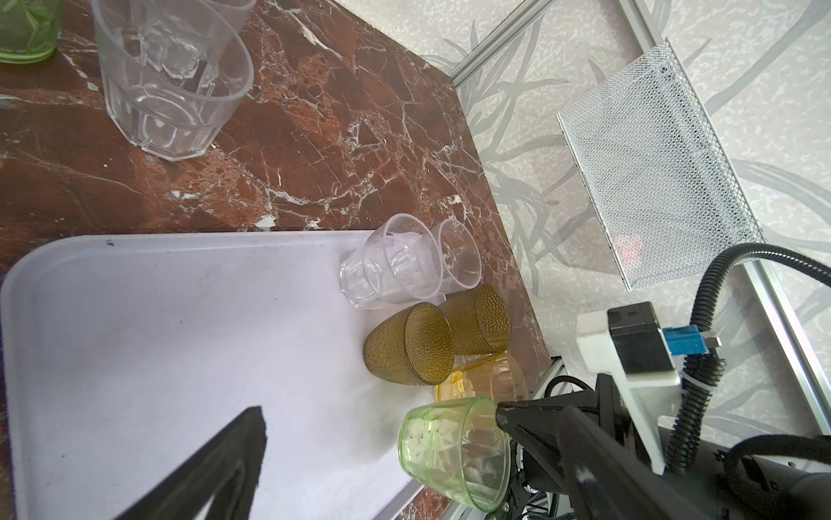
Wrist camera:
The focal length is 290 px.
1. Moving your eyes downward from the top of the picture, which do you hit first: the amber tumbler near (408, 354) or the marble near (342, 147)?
The marble.
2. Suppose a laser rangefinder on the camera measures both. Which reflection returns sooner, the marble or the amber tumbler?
The amber tumbler.
